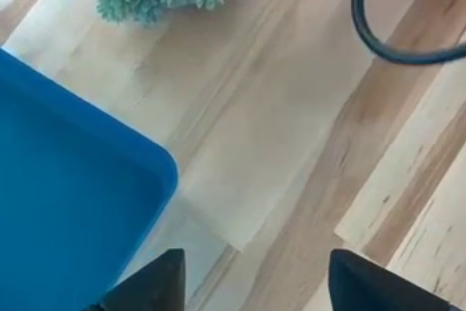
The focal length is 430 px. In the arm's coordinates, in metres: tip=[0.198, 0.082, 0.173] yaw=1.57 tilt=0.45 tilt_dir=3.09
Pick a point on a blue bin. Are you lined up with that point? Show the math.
Blue bin: at (50, 206)
Spot straight below the gripper: (235, 252)
Error right in the picture ≈ -0.126 m
Error up in the picture ≈ 0.032 m
Picture right, in the arm's axes = (cos(yaw), sin(yaw)) = (cos(1.57), sin(1.57)) = (0.001, 1.000)
Picture up, in the arm's axes = (-sin(yaw), cos(yaw)) = (-1.000, 0.001)
Move = error right * picture right + error up * picture up = -0.126 * (0.001, 1.000) + 0.032 * (-1.000, 0.001) = (-0.032, -0.126) m
New position = tip + move = (0.198, 0.082) + (-0.032, -0.126) = (0.166, -0.044) m
Distance to move = sqrt((-0.032)^2 + (-0.126)^2) = 0.130 m
Lined up (within 0.02 m)? 0.130 >= 0.02, so no
